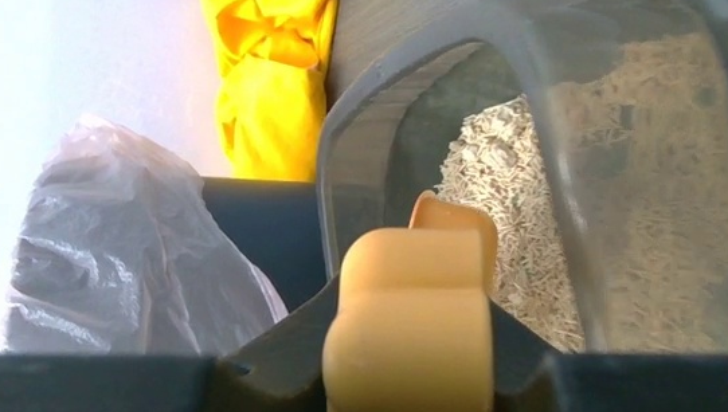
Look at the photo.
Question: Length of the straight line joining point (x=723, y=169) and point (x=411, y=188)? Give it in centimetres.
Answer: about 22.6 centimetres

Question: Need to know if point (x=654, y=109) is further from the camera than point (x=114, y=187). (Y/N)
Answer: N

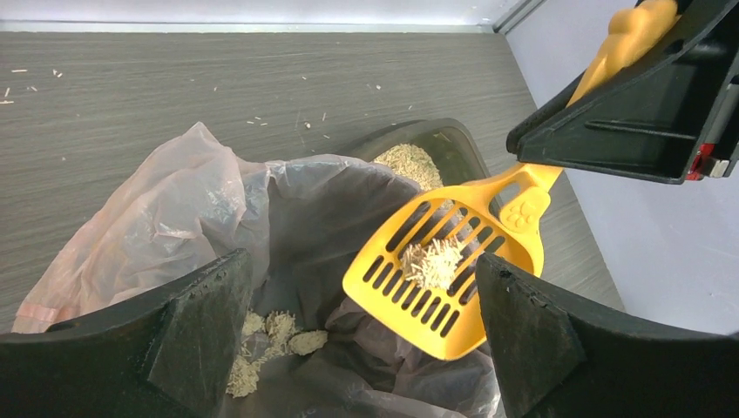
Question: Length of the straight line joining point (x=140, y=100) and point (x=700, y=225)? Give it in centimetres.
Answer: about 88.8 centimetres

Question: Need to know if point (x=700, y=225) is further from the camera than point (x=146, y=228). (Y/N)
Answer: Y

